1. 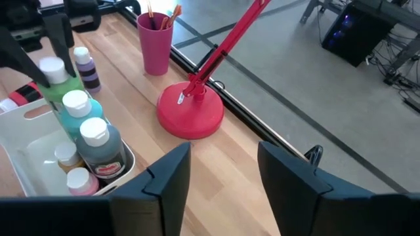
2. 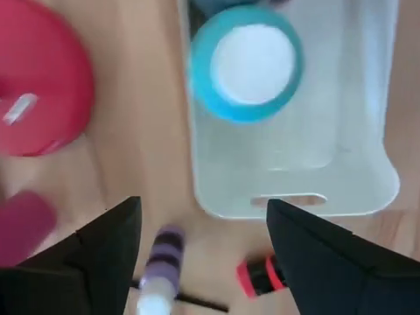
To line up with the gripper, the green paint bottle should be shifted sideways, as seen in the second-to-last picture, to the right.
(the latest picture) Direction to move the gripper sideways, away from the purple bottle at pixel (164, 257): right.
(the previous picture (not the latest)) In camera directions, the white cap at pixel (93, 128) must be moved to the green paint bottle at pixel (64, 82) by 5.4 centimeters to the left, 5.5 centimeters up and 3.0 centimeters forward.
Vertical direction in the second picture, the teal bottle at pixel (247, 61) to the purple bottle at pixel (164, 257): down.
